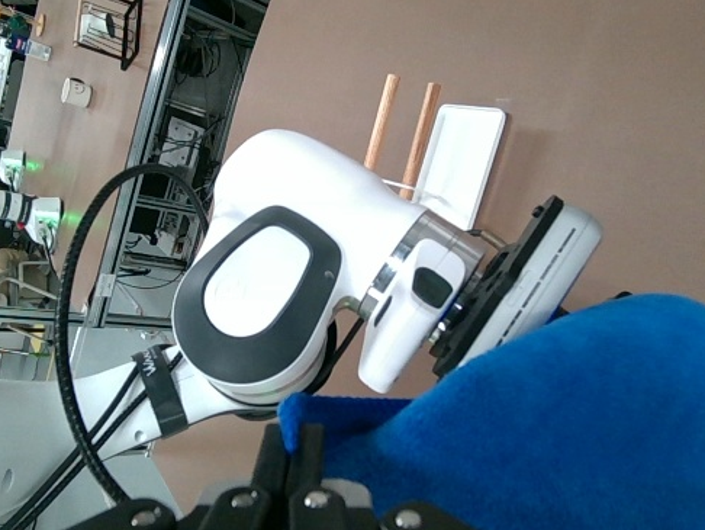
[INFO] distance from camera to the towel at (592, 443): 21.5 cm.
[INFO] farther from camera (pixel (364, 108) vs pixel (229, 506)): Pixel (364, 108).
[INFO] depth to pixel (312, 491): 12.2 cm.
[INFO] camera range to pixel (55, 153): 239.8 cm.
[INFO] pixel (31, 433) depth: 38.0 cm.
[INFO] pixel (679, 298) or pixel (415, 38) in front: Pixel (679, 298).
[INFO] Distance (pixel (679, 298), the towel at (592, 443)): 10.1 cm.
